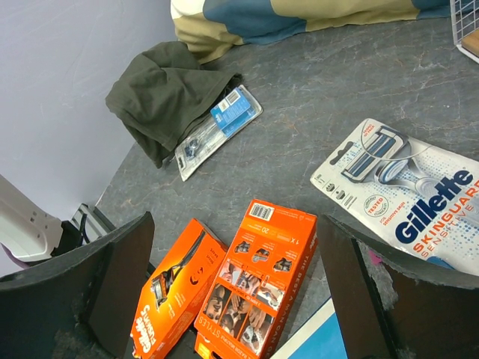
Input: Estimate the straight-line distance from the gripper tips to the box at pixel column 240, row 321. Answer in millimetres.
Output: 215 mm
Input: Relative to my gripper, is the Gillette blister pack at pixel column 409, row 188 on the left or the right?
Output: right
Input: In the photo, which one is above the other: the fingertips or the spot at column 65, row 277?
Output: the fingertips
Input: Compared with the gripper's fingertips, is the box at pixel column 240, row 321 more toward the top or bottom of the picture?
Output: bottom
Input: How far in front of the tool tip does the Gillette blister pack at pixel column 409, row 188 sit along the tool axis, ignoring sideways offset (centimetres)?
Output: 9.1 cm
